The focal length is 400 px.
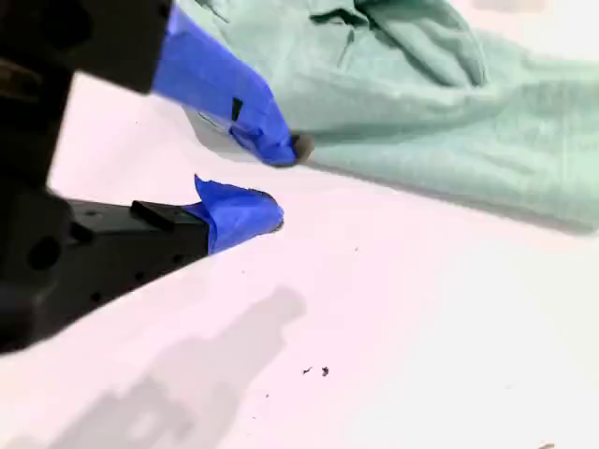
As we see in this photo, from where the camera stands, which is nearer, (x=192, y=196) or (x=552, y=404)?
(x=552, y=404)

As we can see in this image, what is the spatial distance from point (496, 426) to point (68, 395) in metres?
0.16

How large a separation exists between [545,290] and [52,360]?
206 millimetres

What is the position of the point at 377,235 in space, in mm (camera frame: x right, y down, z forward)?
(28, 10, 193)

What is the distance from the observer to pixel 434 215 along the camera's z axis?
197 mm

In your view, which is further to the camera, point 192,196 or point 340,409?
point 192,196

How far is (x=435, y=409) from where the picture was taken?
0.15 m

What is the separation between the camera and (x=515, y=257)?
0.590 ft

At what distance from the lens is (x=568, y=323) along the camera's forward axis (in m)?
0.16

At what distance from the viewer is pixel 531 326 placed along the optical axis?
0.527 feet

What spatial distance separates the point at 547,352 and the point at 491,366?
2.2 centimetres

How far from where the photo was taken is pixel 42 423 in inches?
6.22

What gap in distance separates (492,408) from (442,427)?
0.02m

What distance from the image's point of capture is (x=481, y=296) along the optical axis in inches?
6.69

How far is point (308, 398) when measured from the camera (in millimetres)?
154

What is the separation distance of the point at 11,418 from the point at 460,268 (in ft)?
0.63

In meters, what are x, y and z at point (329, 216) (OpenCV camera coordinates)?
(0.005, 0.000, 0.201)

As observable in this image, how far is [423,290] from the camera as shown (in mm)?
174

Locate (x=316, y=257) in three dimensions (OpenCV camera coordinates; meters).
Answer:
(-0.002, 0.021, 0.188)

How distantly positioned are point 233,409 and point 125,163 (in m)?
0.16

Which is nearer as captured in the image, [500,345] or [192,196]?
[500,345]
